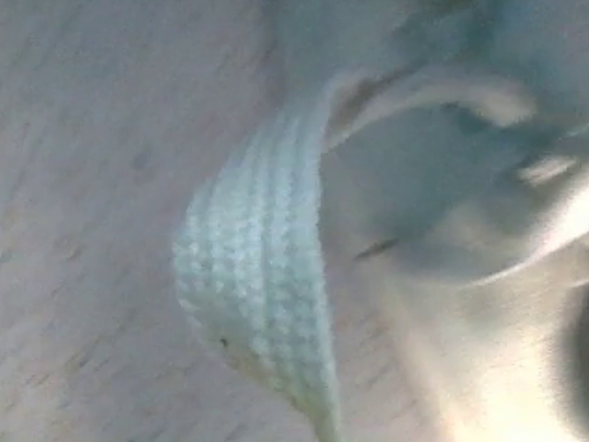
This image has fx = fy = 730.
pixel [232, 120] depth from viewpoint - 0.27 m
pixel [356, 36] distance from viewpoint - 0.24 m
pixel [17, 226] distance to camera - 0.25 m
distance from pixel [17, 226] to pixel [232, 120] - 0.08 m
